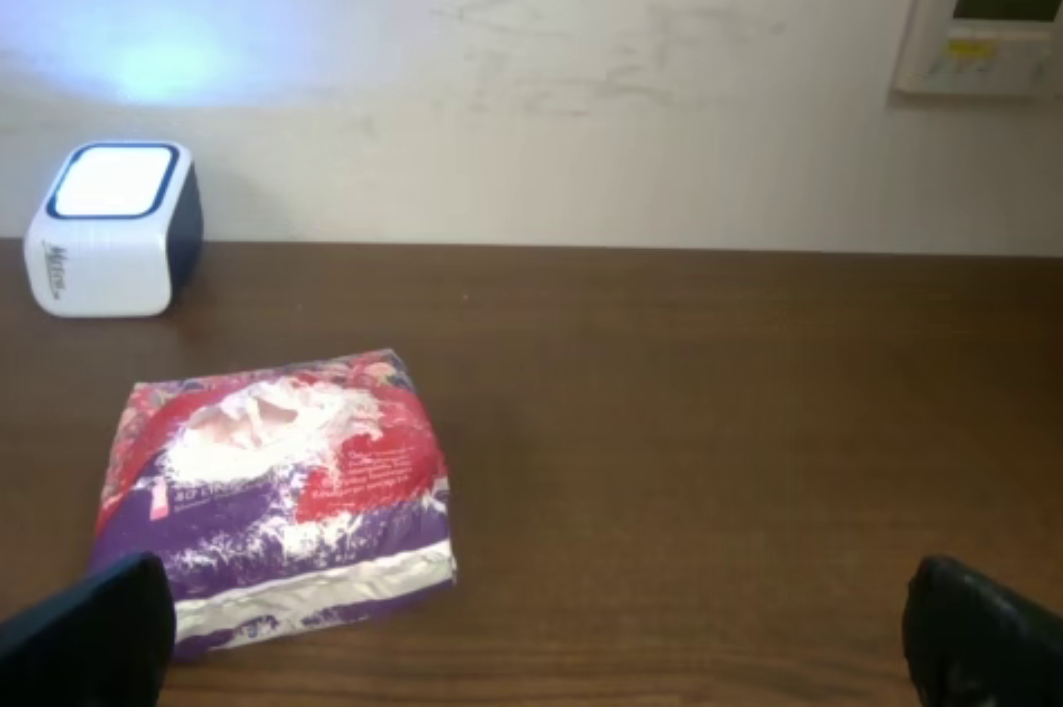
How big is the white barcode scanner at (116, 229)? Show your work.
Physical size: about 11.4 cm
Opposite edges: (30, 229), (202, 229)
Apparent size = 202 - 30 = 172 px
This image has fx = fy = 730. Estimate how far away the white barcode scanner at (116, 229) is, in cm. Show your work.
Depth = focal length * physical size / apparent size = 730 * 11.4 / 172 = 48.4 cm
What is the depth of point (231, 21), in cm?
53.3
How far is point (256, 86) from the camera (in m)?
0.557
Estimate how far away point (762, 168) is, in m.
0.610
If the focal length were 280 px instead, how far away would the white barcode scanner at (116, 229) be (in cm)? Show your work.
Depth = focal length * physical size / apparent size = 280 * 11.4 / 172 = 18.6 cm
